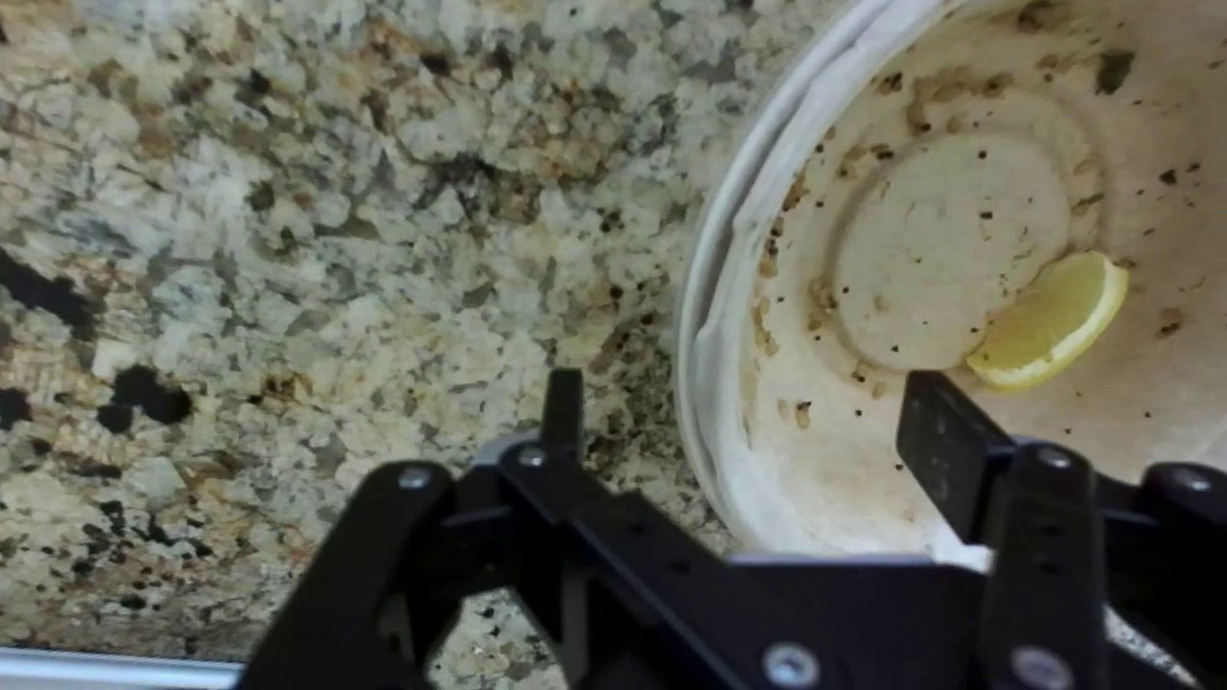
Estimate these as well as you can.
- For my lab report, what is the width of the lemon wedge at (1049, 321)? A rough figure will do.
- 3 cm.
